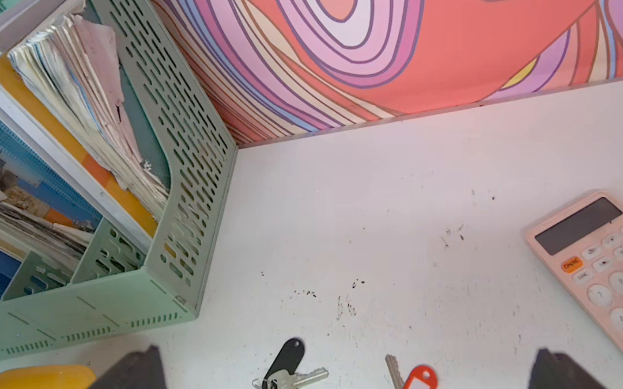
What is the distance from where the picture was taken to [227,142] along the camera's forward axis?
0.583 m

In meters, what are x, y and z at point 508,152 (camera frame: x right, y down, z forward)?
(0.226, -0.046, 0.420)

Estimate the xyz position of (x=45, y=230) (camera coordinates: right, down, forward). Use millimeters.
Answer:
(-267, 31, 432)

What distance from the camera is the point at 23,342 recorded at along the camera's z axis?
0.484 meters

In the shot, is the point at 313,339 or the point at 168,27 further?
the point at 168,27

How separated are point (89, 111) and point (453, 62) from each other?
0.409 m

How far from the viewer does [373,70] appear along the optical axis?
512mm

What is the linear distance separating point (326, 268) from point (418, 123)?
8.80 inches

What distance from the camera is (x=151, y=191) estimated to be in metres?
0.421

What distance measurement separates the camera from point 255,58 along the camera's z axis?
1.766ft

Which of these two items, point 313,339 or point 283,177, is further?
point 283,177

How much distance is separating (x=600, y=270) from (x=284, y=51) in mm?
425

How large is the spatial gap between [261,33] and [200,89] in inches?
4.31

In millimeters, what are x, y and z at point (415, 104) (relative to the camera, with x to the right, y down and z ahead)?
(150, -122, 534)

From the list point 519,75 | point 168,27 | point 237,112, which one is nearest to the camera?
point 519,75

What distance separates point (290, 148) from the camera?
571mm

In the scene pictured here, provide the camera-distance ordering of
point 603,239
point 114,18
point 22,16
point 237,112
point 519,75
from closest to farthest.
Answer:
1. point 603,239
2. point 22,16
3. point 114,18
4. point 519,75
5. point 237,112

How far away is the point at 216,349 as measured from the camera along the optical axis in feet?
1.336

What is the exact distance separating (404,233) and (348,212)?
0.246 ft

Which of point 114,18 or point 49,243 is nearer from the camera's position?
point 114,18

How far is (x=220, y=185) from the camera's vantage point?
54.2 centimetres

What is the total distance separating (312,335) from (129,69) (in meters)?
0.308

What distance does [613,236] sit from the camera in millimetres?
306
